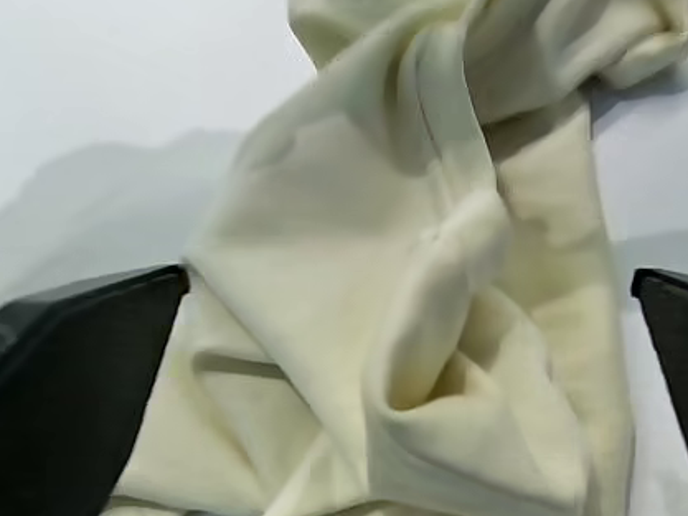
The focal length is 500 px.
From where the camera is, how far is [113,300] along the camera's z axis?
0.279ft

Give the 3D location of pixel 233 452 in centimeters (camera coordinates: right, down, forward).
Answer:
(-2.9, 5.3, 14.3)

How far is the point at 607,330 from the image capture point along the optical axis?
12.8cm

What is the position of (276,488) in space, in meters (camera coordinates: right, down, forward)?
(-0.016, 0.058, 0.131)

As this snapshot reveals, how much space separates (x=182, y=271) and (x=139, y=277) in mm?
10

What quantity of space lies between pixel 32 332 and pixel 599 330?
123 millimetres

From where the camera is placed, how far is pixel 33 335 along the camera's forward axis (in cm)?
6.9

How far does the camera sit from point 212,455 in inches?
5.69

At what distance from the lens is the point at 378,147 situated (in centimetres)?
14.1

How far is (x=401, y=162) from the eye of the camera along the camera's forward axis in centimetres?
14.2

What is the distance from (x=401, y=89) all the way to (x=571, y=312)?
79 mm

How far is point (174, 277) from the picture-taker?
103mm

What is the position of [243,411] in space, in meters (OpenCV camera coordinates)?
(-0.025, 0.040, 0.135)

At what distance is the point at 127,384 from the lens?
0.293 feet

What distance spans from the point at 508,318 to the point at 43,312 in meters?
0.090

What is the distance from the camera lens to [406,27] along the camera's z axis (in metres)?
0.141

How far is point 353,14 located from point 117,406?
128mm

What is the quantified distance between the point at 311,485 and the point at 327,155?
8.2 cm
